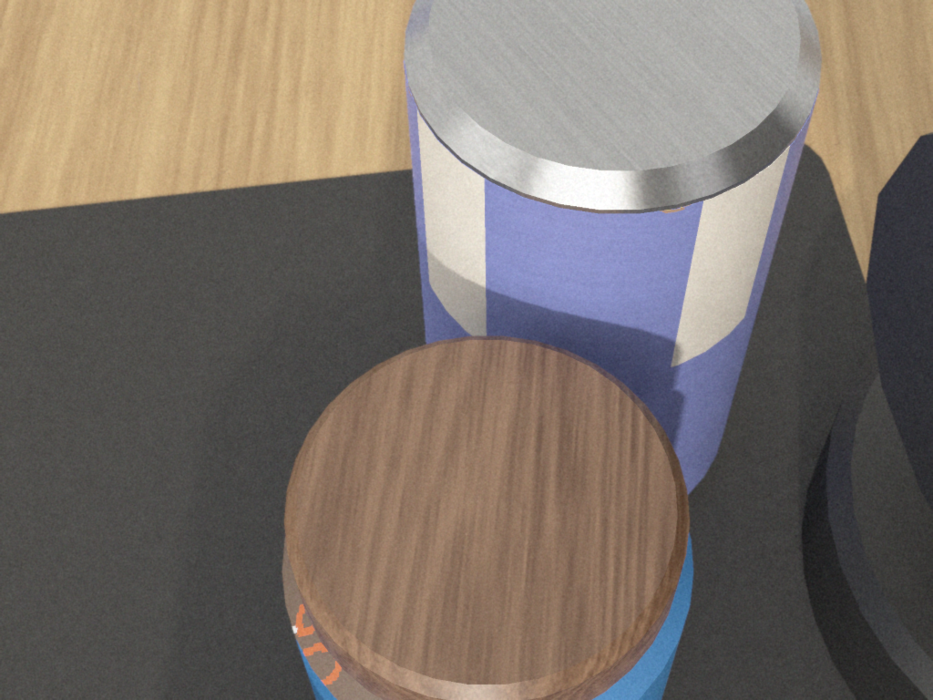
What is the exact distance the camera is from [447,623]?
0.20 meters

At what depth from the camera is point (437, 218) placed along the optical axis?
0.24 metres

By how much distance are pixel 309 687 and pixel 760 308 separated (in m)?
0.14

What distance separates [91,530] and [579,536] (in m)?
0.14

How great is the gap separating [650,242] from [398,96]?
17.6 cm

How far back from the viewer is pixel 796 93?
0.22 metres

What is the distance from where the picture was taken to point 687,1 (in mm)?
226

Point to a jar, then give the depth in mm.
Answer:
(487, 531), 208 mm

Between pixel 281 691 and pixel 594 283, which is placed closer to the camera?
pixel 594 283

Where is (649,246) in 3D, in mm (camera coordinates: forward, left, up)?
(218, -28, 16)

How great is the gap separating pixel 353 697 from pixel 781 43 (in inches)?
4.70

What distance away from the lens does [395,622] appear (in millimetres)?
201

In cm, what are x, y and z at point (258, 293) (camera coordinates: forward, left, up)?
(34.6, 5.0, 1.4)

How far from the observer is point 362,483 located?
0.21 m

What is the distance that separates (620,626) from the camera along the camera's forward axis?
200 millimetres

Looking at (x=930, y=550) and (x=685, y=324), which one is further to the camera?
(x=930, y=550)

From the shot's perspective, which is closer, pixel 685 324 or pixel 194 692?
pixel 685 324

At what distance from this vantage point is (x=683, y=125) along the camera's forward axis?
0.21 m
